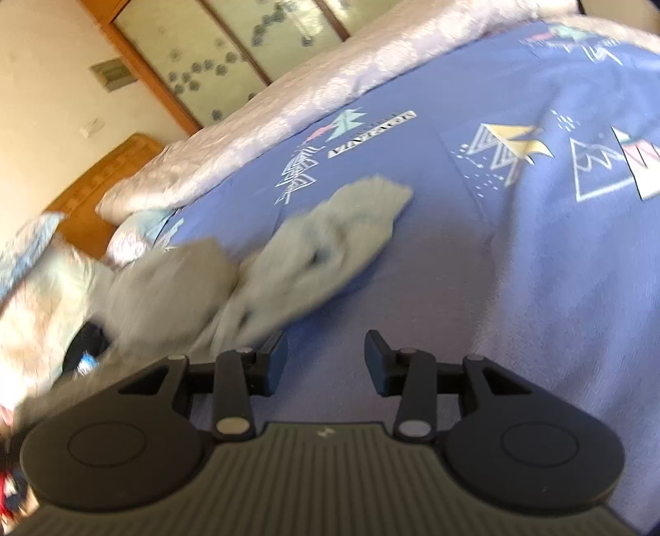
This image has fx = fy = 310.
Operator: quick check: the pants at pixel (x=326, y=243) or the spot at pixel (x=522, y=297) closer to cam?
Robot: spot at pixel (x=522, y=297)
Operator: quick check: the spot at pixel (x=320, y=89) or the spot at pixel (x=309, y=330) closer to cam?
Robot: spot at pixel (x=309, y=330)
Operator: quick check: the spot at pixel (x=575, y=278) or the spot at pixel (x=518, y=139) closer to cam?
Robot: spot at pixel (x=575, y=278)
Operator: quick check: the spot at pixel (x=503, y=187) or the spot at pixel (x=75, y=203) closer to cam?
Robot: spot at pixel (x=503, y=187)
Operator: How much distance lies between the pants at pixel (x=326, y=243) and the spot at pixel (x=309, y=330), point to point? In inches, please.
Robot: 2.9
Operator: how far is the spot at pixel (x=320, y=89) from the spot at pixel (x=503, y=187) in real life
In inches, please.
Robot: 26.6
